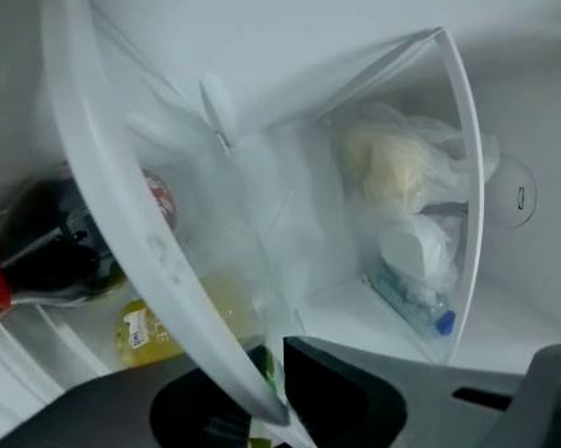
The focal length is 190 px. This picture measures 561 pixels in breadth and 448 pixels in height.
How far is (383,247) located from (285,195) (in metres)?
0.209

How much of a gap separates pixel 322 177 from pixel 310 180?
0.028m

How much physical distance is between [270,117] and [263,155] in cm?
9.2

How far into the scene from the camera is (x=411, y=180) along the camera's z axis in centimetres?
23.6

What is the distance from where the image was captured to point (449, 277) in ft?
0.783

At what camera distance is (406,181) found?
23.7 centimetres

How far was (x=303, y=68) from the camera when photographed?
0.152 meters

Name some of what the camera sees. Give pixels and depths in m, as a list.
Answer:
- plastic bag (403,204): 0.250 m

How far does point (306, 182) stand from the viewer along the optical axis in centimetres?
39.1

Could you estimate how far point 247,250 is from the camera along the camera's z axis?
0.394 metres

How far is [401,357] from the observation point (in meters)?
0.250

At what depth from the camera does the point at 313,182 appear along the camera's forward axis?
15.53 inches

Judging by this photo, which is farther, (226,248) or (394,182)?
(226,248)

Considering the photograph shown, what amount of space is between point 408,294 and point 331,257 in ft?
0.611

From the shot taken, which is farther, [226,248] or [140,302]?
[226,248]

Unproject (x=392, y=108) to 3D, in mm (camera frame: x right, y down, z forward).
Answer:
(194, -207, 297)

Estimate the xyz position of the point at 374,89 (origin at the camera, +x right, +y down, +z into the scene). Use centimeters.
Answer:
(13.8, -20.4, 25.0)

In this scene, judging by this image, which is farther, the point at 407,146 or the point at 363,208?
the point at 363,208
